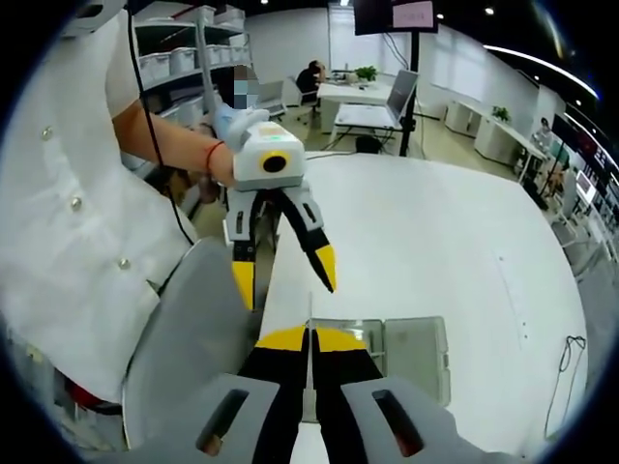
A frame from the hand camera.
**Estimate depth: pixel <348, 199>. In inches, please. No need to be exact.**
Around 21in.

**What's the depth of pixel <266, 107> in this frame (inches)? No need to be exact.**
Around 88in.

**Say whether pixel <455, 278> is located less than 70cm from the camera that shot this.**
Yes.

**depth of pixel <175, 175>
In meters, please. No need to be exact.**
Around 1.37m.

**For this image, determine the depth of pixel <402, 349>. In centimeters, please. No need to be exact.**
Around 26cm.

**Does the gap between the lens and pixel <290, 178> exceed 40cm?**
No.

